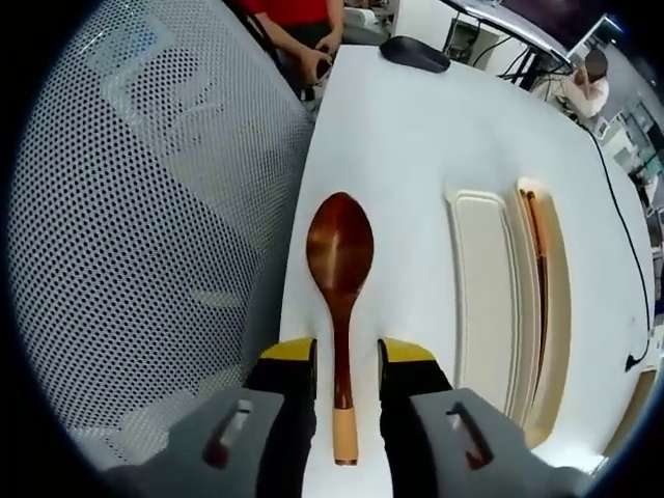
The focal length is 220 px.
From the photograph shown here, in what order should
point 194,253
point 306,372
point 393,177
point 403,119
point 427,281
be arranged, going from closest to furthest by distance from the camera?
point 306,372 → point 194,253 → point 427,281 → point 393,177 → point 403,119

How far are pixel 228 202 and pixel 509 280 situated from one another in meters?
0.21

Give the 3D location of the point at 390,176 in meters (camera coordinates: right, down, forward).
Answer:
(0.036, -0.050, 0.157)

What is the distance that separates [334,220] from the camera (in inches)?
5.13

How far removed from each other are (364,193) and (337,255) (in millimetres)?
53

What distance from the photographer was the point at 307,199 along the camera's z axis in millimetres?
153

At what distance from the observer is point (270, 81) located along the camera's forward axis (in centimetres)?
14.2

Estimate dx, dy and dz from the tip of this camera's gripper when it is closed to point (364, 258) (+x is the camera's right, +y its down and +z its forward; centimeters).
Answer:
(0.2, -4.6, 0.2)

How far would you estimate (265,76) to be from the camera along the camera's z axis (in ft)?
0.45

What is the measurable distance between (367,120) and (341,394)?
0.21 m

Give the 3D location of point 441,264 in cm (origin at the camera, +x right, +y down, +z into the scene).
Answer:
(6.6, 1.4, 13.6)

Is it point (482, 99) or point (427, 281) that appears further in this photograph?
point (482, 99)

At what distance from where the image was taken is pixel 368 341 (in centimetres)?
12.3

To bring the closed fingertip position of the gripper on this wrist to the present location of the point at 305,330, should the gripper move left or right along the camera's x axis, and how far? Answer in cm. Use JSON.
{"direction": "left", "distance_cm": 3.4}

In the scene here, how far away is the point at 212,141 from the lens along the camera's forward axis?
108mm

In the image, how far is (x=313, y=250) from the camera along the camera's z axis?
0.429ft

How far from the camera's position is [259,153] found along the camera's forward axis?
14.6 centimetres

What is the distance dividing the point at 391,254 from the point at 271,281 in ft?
0.30

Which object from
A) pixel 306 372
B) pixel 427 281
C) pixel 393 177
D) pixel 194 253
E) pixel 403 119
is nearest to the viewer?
pixel 306 372

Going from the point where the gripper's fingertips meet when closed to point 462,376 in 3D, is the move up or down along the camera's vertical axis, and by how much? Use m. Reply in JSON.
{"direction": "down", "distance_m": 0.034}

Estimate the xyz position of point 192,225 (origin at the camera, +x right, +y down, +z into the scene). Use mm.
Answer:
(-85, -10, 103)

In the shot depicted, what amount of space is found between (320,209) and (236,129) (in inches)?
3.26

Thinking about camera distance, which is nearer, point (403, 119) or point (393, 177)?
point (393, 177)

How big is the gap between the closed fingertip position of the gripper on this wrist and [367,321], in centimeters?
0.9

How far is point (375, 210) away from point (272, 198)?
0.255 feet

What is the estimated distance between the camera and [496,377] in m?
0.11

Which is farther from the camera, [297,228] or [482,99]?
[482,99]
